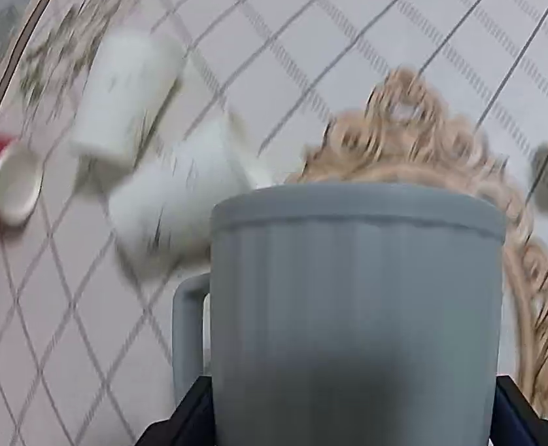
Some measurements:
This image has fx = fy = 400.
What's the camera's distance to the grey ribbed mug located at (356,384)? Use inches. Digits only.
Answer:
2.9
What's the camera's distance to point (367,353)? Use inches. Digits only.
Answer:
2.9
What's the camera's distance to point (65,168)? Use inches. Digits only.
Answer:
12.1
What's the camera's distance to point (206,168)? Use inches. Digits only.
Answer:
8.1
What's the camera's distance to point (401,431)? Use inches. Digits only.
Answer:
2.8
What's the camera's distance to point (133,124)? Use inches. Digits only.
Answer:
10.3
